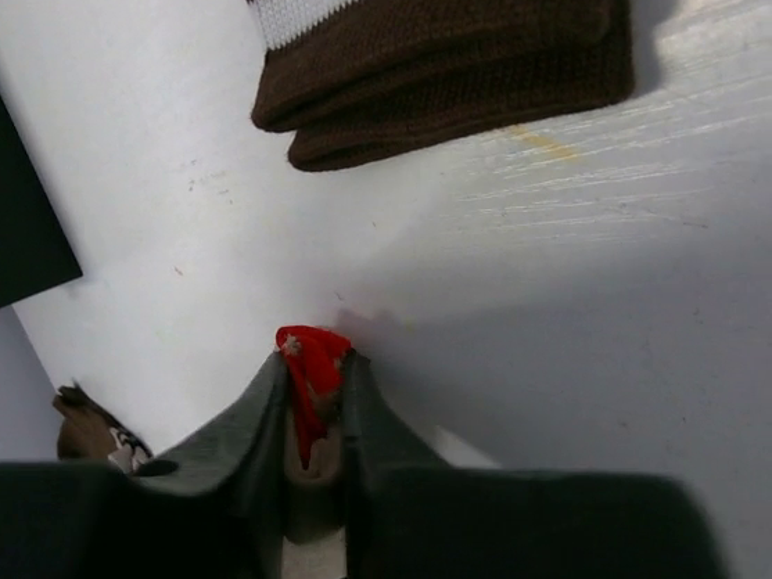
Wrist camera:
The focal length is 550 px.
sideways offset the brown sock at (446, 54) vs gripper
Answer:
2.2 cm right.
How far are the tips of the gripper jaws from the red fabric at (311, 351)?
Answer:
1.0 cm.
